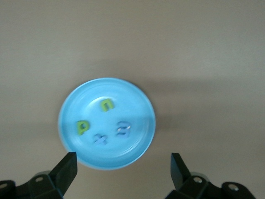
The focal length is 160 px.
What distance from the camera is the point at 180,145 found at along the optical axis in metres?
0.388

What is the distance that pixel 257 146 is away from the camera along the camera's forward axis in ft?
1.339

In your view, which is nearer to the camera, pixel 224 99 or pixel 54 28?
pixel 54 28

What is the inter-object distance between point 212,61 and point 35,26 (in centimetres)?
38.4

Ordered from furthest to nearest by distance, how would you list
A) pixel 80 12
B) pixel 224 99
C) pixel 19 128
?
pixel 224 99 → pixel 19 128 → pixel 80 12

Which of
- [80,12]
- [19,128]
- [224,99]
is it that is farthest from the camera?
[224,99]

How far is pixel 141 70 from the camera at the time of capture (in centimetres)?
35.1

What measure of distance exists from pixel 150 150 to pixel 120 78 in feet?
0.605

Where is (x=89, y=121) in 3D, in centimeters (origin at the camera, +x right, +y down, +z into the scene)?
(-9.6, 4.4, 35.3)

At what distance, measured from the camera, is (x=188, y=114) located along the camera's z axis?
1.237ft

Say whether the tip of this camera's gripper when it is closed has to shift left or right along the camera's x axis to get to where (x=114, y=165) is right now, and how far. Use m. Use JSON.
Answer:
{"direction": "left", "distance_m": 0.034}

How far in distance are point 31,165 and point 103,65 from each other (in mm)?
282

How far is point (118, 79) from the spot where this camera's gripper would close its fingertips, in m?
0.190

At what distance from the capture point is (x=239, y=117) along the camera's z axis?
15.38 inches

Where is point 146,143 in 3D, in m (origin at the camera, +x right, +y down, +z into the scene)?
(0.028, 0.091, 0.352)

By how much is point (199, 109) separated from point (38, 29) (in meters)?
0.385

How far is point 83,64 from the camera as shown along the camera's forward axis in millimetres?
338

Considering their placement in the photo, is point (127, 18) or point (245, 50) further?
point (245, 50)

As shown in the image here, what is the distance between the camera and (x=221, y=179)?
1.360ft

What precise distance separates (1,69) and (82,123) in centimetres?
19.6

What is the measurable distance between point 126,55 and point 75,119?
176 millimetres

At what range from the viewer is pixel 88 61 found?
33.8 cm

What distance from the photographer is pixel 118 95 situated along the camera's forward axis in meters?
0.348

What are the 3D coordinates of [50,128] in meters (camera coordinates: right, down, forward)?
(-0.186, 0.061, 0.353)

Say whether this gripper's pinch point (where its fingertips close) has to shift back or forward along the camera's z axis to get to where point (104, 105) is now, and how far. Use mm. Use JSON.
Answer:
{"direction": "forward", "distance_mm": 179}

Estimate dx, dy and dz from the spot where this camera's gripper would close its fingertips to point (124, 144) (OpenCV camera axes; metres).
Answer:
(-0.011, 0.036, 0.203)
